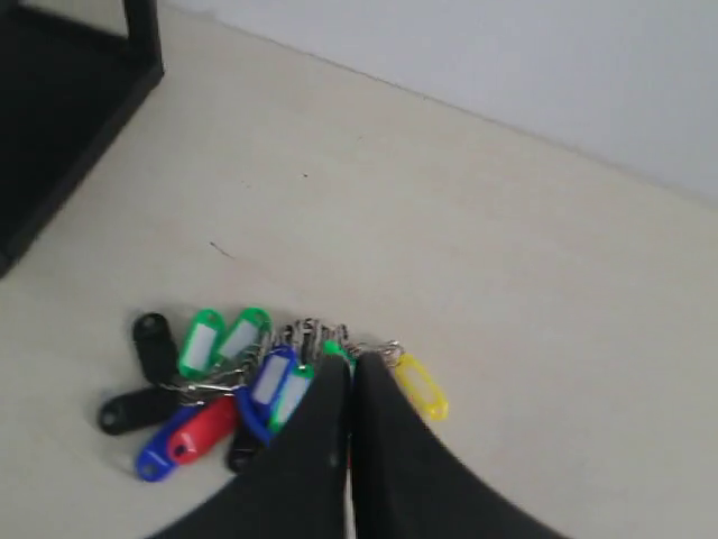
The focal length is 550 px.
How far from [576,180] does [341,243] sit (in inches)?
9.88

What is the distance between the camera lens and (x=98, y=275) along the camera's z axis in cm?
37.2

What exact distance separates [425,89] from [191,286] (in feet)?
0.980

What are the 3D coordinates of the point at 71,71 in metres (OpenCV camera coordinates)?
(-0.228, -0.140, 0.445)

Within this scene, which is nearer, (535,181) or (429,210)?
(429,210)

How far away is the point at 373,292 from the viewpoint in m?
0.414

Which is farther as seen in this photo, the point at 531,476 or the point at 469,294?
the point at 469,294

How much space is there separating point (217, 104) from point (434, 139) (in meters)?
0.199

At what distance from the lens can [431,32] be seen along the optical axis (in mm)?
488

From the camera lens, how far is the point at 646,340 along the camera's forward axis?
0.454 m

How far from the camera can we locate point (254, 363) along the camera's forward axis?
13.83 inches

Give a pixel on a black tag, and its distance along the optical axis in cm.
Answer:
(152, 335), 35.1 cm

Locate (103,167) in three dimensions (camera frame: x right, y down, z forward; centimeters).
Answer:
(-19.1, -5.9, 42.0)

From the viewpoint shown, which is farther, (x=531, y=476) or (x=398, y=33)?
(x=398, y=33)

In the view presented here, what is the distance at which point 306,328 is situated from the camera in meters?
0.376

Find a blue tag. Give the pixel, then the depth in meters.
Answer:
[270, 381], 0.339 meters

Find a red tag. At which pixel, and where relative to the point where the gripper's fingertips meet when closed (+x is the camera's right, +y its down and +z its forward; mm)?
(203,429), offset (-89, 75, 205)

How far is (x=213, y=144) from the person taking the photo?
0.457 meters

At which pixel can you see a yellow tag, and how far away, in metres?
(421, 387), 0.384 metres

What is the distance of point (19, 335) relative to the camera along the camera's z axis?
1.114 feet

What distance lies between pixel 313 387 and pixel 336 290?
310mm
